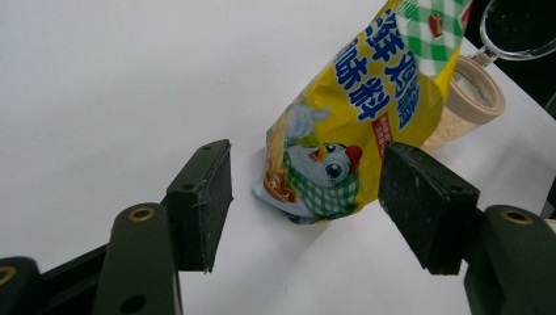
Which one is closer to the lens, the spot at pixel [217, 75] or the pouch at [354, 125], in this image? Answer in a sentence.
Answer:
The pouch at [354, 125] is in front.
Find the depth of the spot at pixel [112, 92]. Answer in a sentence.
Answer:
Its depth is about 0.239 m.
Not the pixel distance, the real one: how far is the spot at pixel [416, 142] from the pouch at [354, 125]? Answer in a sentence.
Answer:
They're about 0.038 m apart.
